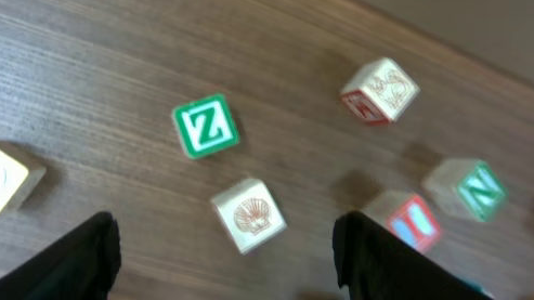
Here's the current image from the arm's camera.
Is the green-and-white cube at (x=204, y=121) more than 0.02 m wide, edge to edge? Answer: Yes.
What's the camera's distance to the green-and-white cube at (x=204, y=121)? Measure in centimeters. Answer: 20.0 cm, roughly.
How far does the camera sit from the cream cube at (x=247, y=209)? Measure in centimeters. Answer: About 19.8 cm from the camera.
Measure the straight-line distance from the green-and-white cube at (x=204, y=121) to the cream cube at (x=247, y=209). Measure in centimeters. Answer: Estimated: 5.5 cm.
